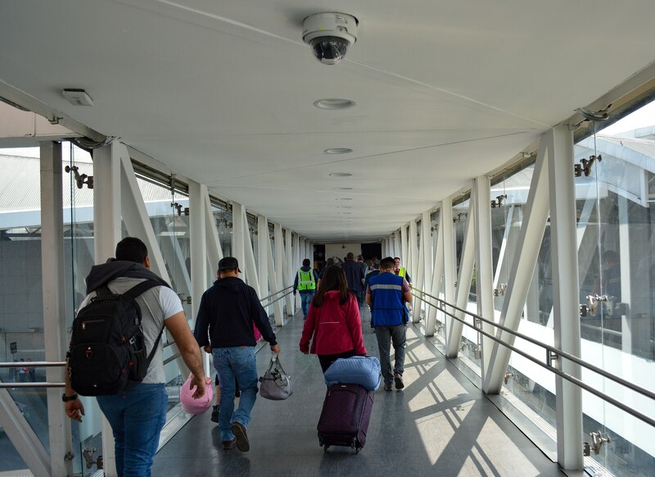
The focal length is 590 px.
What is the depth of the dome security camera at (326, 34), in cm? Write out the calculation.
Opposite edges: (302, 38), (357, 38)
Actual span ≈ 20.1 cm
Apparent span = 357 - 302 = 55 px
Distance from the camera = focal length × actual span / apparent span = 590 × 20.1 / 55 = 215.6 cm
